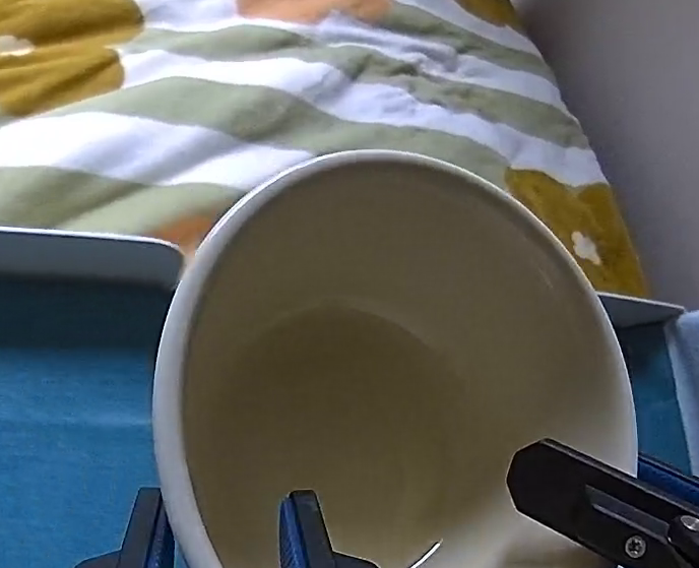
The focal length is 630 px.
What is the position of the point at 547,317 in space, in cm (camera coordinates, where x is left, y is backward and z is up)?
(-4.9, -14.9, -0.7)

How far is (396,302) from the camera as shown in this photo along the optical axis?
0.501ft

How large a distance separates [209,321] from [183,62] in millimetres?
589

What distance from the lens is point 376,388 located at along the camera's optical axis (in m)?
0.159

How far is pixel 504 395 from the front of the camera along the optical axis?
0.517ft

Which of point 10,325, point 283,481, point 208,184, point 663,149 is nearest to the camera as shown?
point 283,481

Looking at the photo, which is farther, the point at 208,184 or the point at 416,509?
the point at 208,184

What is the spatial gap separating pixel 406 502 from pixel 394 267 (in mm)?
64

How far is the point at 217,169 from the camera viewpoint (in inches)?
22.56

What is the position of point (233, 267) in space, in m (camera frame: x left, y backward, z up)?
(0.021, -0.112, 0.003)

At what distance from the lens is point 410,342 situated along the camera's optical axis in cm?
15.8

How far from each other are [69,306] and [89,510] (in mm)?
95

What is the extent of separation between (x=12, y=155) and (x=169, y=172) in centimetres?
14.1

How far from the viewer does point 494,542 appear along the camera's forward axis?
0.146 meters

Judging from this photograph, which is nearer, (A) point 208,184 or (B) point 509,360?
(B) point 509,360

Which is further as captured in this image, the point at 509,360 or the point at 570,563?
the point at 509,360

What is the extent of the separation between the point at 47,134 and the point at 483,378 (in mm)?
471

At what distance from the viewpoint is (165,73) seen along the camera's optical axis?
1.988 feet

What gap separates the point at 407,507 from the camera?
16.1 centimetres

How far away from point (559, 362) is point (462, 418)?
1.20 inches

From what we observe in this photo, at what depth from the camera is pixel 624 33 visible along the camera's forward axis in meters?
0.989

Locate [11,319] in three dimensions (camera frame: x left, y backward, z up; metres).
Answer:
(0.150, -0.251, -0.014)

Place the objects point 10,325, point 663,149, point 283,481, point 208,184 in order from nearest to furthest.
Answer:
1. point 283,481
2. point 10,325
3. point 208,184
4. point 663,149
